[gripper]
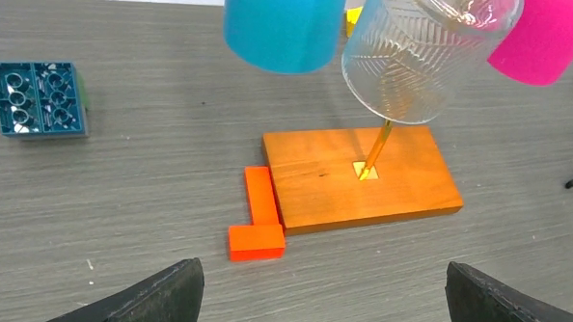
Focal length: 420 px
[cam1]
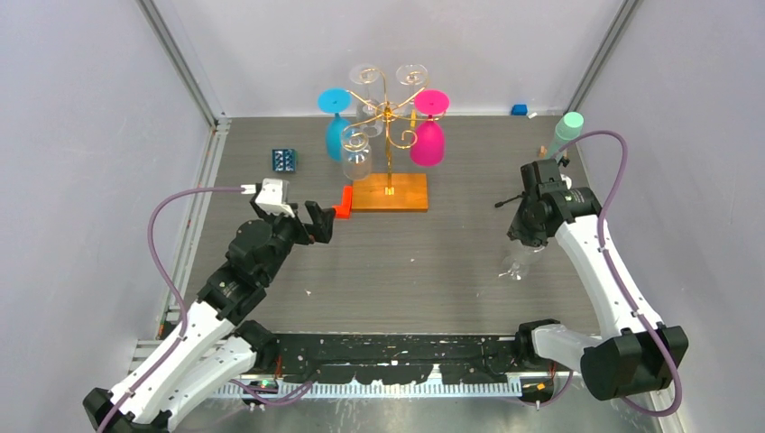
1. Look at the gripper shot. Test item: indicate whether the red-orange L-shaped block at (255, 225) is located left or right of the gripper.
left
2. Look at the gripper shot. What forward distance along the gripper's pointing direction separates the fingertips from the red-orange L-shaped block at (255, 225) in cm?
16.9 centimeters
